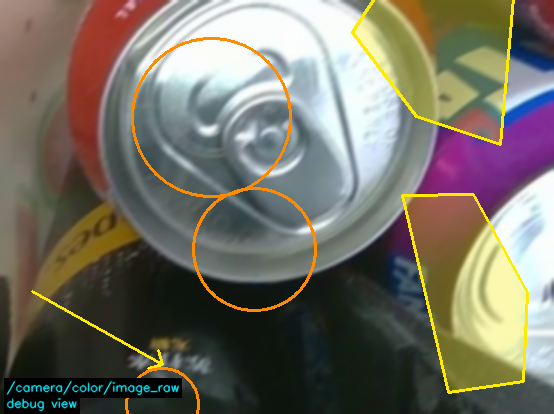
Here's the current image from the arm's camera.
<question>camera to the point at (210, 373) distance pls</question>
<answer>11.7 cm</answer>
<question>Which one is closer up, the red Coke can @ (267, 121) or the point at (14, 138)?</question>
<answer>The red Coke can @ (267, 121)</answer>
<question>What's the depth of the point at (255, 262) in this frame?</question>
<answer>13.0 cm</answer>
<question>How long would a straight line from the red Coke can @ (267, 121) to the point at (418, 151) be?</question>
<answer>2.6 cm</answer>
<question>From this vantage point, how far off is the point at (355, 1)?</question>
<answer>11.7 cm</answer>
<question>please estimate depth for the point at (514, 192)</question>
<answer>13.3 cm</answer>
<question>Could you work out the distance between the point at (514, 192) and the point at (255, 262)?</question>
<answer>4.5 cm</answer>
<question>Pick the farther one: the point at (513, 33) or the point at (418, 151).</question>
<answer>The point at (513, 33)</answer>
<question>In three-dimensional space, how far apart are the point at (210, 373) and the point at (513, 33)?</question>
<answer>9.3 cm</answer>
